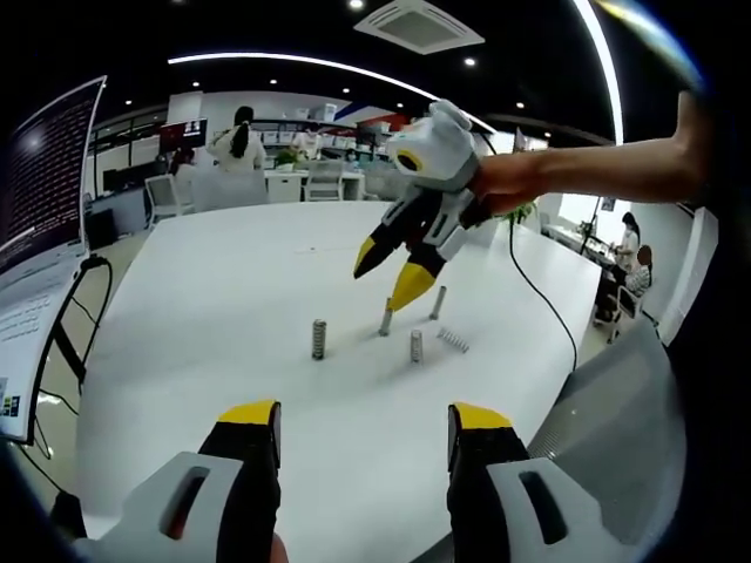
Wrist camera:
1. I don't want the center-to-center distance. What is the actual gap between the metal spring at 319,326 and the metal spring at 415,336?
11.5 centimetres
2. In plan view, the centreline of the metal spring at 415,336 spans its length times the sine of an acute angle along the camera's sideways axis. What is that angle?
1°
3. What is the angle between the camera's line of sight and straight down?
63°
